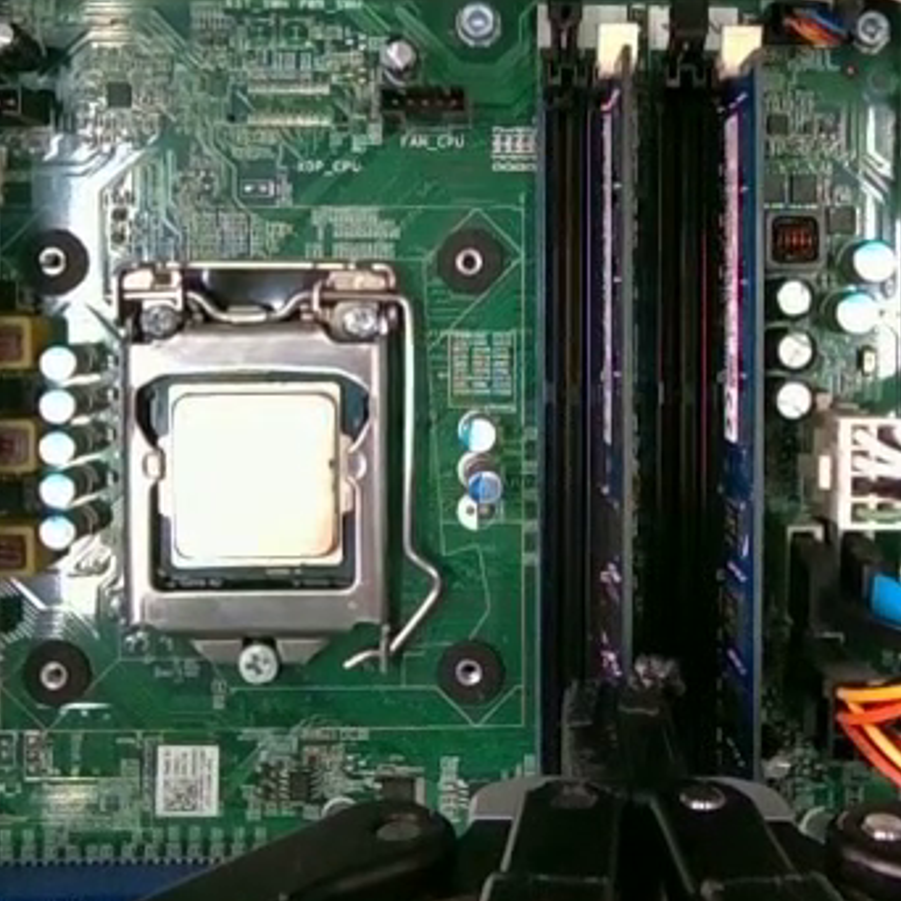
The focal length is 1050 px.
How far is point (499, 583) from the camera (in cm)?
19.1
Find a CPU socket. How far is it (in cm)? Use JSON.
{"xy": [256, 362], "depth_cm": 18.4}
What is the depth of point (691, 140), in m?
0.183
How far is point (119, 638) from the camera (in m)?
0.189
